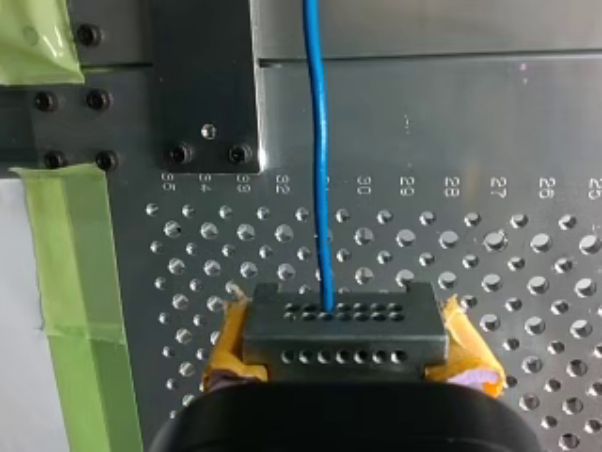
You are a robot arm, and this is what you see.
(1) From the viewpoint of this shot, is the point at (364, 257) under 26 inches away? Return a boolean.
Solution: true
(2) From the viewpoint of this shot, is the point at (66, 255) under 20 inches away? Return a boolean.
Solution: true
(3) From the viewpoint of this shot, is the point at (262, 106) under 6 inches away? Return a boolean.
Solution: false
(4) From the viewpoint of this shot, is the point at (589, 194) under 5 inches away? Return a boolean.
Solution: false
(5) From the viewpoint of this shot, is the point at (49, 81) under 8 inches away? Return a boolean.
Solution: false
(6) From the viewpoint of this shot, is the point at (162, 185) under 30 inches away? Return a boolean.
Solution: true
